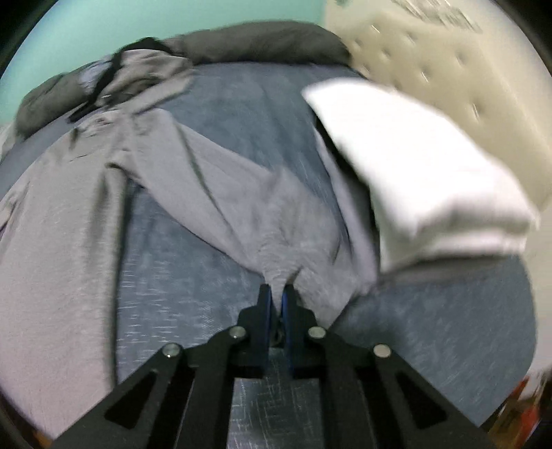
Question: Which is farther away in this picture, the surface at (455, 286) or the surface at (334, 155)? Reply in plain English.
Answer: That's the surface at (334, 155).

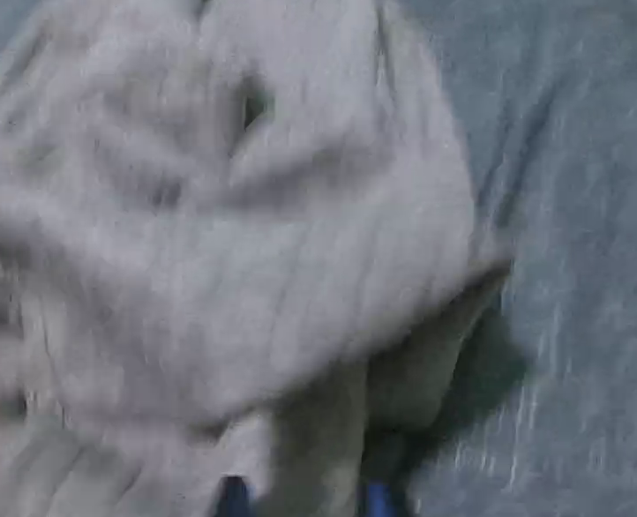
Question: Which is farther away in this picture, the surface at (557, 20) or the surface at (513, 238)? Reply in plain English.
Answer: That's the surface at (557, 20).

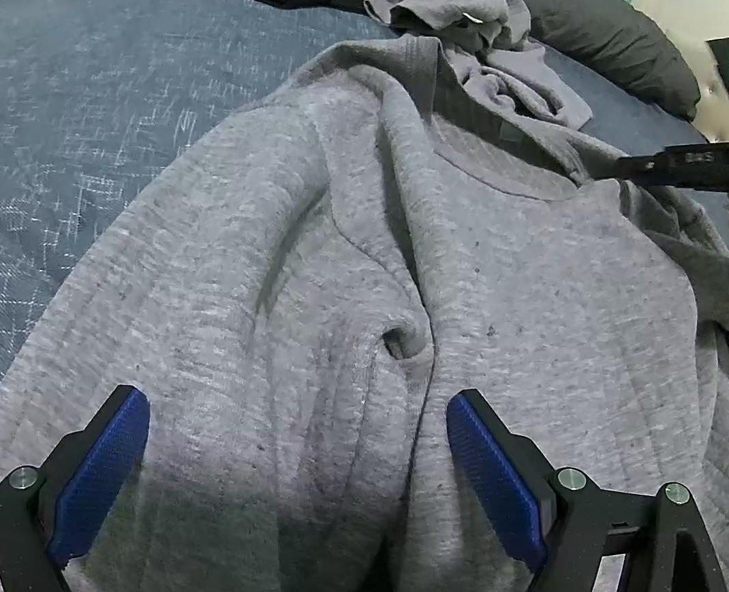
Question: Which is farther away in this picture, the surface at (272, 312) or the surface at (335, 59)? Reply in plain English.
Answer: That's the surface at (335, 59).

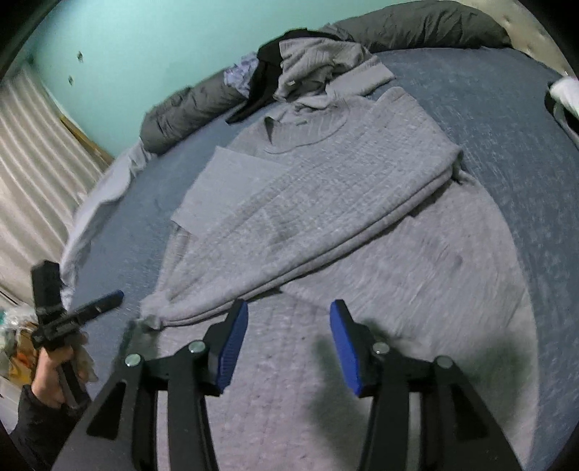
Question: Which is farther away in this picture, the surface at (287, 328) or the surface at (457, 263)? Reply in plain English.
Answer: That's the surface at (287, 328).

